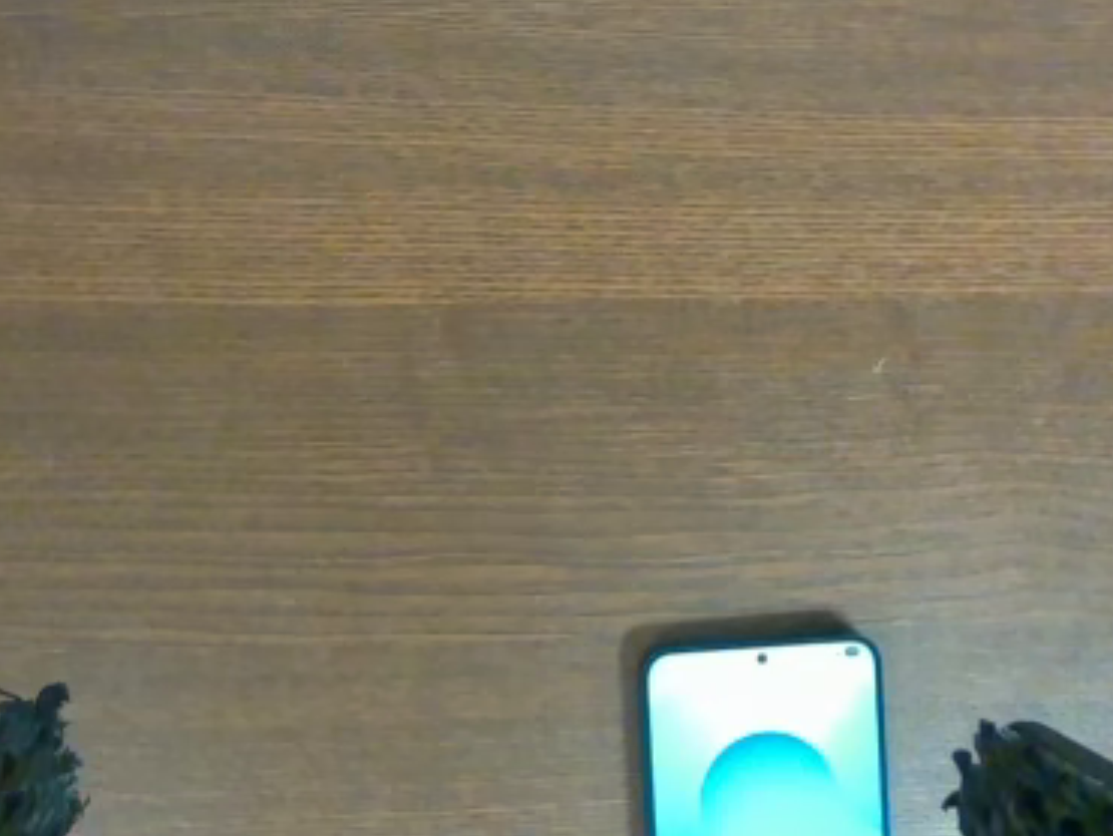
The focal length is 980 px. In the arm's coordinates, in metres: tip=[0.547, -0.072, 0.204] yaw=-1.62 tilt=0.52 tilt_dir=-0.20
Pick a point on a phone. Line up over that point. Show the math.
Phone: pixel (765, 795)
Where the gripper would land: (475, 566)
Offset right in the image ~ 0.091 m
Offset up in the image ~ -0.070 m
Image right, in the arm's axes = (cos(yaw), sin(yaw)) = (cos(-1.62), sin(-1.62)) = (-0.049, -0.999)
Image up, in the arm's axes = (-sin(yaw), cos(yaw)) = (0.999, -0.049)
Move = offset right * image right + offset up * image up = 0.091 * (-0.049, -0.999) + (-0.070) * (0.999, -0.049) = (-0.074, -0.087) m
Goal = tip + move = (0.547, -0.072) + (-0.074, -0.087) = (0.473, -0.159) m
Distance to move = sqrt((-0.074)**2 + (-0.087)**2) = 0.114 m
Lined up to begin with (within 0.02 m)? 0.114 >= 0.02, so no
